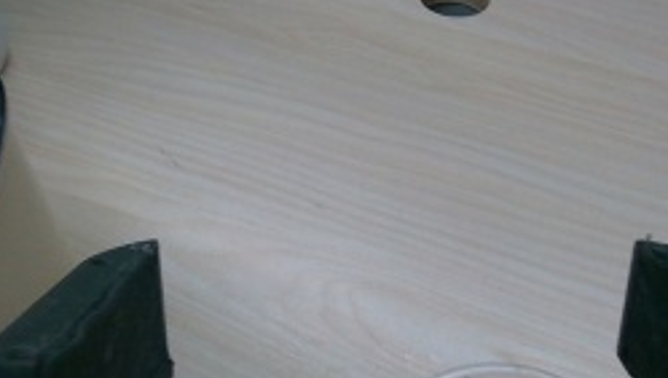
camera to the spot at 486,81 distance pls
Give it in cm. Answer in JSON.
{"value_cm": 36.6}
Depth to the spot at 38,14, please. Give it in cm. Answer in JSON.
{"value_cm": 42.3}
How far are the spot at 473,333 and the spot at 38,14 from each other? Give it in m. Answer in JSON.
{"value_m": 0.371}
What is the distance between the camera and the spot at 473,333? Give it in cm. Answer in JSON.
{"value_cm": 25.0}
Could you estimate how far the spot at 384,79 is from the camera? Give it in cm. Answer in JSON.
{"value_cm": 36.8}
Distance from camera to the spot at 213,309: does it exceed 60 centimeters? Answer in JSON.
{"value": false}
